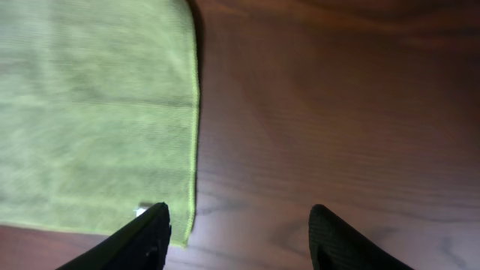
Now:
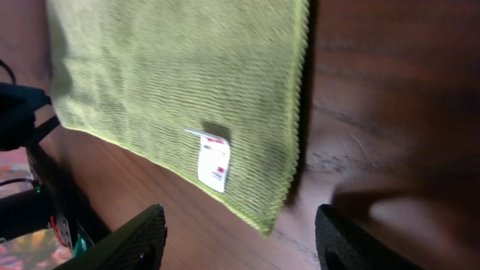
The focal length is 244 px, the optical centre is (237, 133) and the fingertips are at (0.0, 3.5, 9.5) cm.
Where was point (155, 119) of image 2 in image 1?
[93, 205]
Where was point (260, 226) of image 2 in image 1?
[180, 243]
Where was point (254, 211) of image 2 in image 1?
[176, 236]
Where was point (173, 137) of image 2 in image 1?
[112, 215]
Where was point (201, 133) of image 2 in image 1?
[138, 209]
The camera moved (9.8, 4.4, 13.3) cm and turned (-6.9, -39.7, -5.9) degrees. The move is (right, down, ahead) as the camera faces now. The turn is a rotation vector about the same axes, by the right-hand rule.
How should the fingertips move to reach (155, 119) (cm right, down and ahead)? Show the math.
Same point in image 1: (93, 205)
Lens distortion: small
With the camera's turn undone = (93, 205) rotated by (6.9, 39.7, 5.9) degrees = (273, 161)
Disparity in x = 273 - 155 = 118 px
Pixels from centre = 273 - 237 = 36 px
Depth = (focal length · move right - pixels from centre · move ahead) / disparity = (244 · 9.8 - 36 · 13.3) / 118 = (2391.2 - 478.8) / 118 = 1912.4 / 118 = 16.2 cm
Right of the camera = (x - centre x) · depth / focal length = (155 - 237) · 16.2 / 244 = -5.4 cm
Down from the camera = (y - centre y) · depth / focal length = (119 - 133) · 16.2 / 244 = -0.9 cm
Offset = (right, down, depth) - fingertips = (-5.4, -0.9, 16.2) - (0.0, 3.5, 9.5) = (-5.4, -4.4, 6.7) cm
Between the fingers? no
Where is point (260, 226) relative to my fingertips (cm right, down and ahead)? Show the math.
Same point in image 1: (180, 243)
Lens distortion: small
With the camera's turn undone = (180, 243) rotated by (6.9, 39.7, 5.9) degrees = (347, 217)
Disparity in x = 347 - 260 = 87 px
Pixels from centre = 347 - 237 = 110 px
Depth = (focal length · move right - pixels from centre · move ahead) / disparity = (244 · 9.8 - 110 · 13.3) / 87 = (2391.2 - 1463) / 87 = 928.2 / 87 = 10.7 cm
Right of the camera = (x - centre x) · depth / focal length = (260 - 237) · 10.7 / 244 = 1.0 cm
Down from the camera = (y - centre y) · depth / focal length = (226 - 133) · 10.7 / 244 = 4.1 cm
Offset = (right, down, depth) - fingertips = (1.0, 4.1, 10.7) - (0.0, 3.5, 9.5) = (1.0, 0.6, 1.2) cm
Between the fingers? maybe
